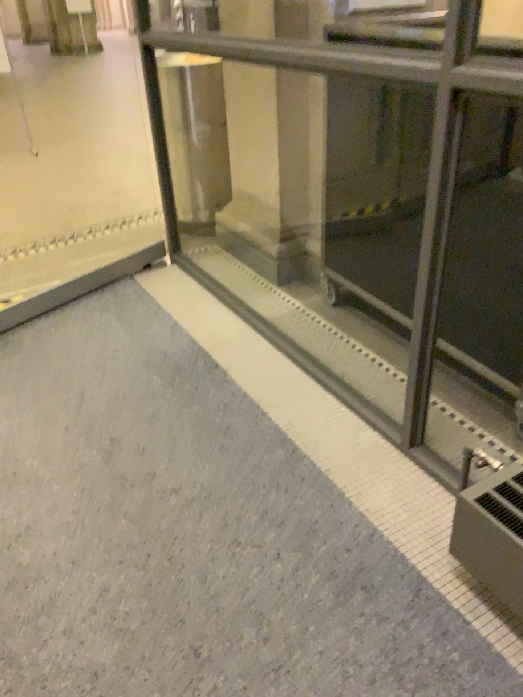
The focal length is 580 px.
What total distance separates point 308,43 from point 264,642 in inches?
82.6

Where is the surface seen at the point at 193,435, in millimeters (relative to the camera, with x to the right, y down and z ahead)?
(-229, 324, 1972)

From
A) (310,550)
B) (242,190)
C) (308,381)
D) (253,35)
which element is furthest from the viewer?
(242,190)

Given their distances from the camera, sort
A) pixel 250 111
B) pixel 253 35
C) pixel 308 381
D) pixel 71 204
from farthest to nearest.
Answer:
pixel 71 204
pixel 250 111
pixel 253 35
pixel 308 381

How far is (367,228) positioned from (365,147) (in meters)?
0.32

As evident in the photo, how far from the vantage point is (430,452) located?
6.03 ft

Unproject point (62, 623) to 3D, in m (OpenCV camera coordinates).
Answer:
(-0.48, 0.69, 1.41)

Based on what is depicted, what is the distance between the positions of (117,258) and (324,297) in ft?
3.85

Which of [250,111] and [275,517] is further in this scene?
[250,111]

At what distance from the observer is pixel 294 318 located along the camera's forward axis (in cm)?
260

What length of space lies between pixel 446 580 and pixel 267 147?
7.11ft

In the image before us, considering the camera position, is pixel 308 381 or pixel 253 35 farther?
pixel 253 35

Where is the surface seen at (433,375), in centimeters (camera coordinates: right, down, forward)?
(67, 14, 225)

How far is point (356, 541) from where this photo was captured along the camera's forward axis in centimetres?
157

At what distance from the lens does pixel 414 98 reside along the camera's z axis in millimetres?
1934

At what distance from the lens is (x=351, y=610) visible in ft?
4.62

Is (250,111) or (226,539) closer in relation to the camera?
(226,539)

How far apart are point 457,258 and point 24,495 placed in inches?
61.8

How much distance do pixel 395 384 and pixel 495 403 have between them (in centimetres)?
35

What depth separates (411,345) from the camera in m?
1.75

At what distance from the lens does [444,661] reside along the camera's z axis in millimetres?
1296

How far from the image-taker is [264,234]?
10.1ft

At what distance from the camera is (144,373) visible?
2.30m
